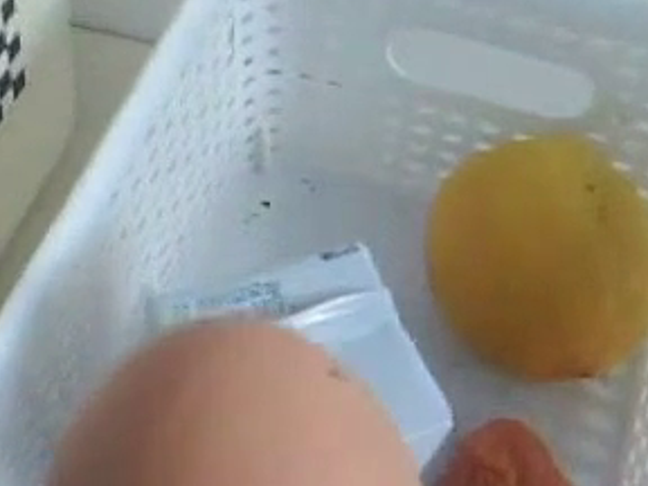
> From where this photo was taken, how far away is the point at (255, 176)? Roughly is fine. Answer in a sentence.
The distance from the camera to the point at (255, 176) is 34 cm.
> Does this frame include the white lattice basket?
yes
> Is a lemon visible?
yes
